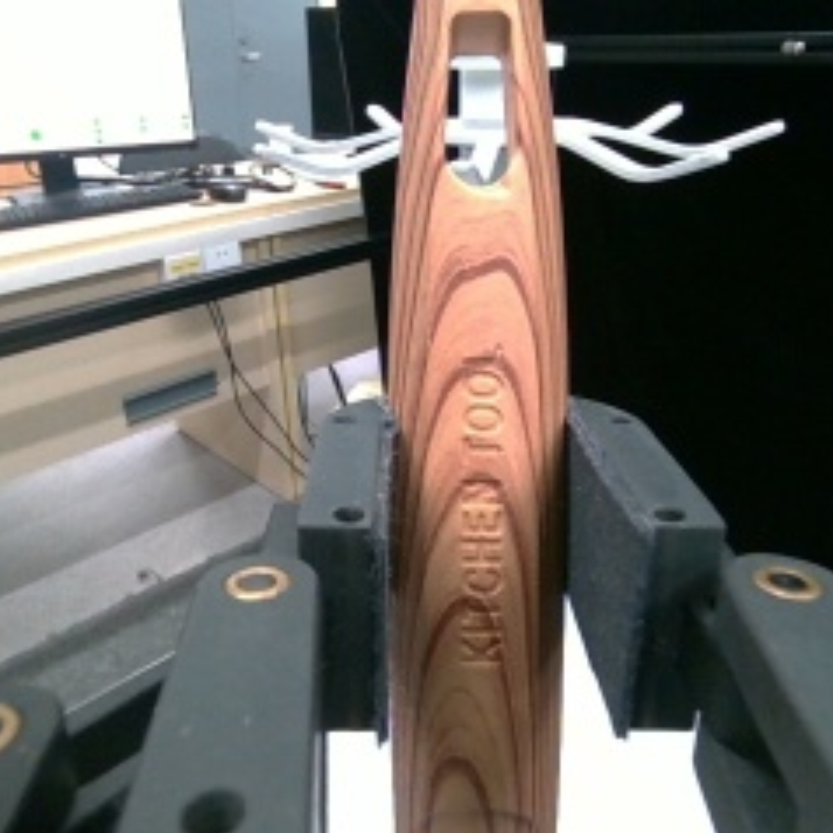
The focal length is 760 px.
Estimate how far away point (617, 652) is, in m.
0.08
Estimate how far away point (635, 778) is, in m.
0.48
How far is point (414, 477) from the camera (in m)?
0.10
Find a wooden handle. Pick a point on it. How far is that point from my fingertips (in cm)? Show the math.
Where the fingertips would meet: pixel (460, 470), depth ≈ 11.4 cm
Wooden handle: pixel (481, 386), depth ≈ 9.6 cm
Ahead = object depth - fingertip depth = 9.6 - 11.4 = -1.8 cm
Right of the fingertips ≈ 0.1 cm
Down from the fingertips ≈ -1.2 cm
Total distance = sqrt(ahead^2 + right^2 + down^2) = sqrt((-1.8)^2 + 0.1^2 + (-1.2)^2) = 2.2 cm
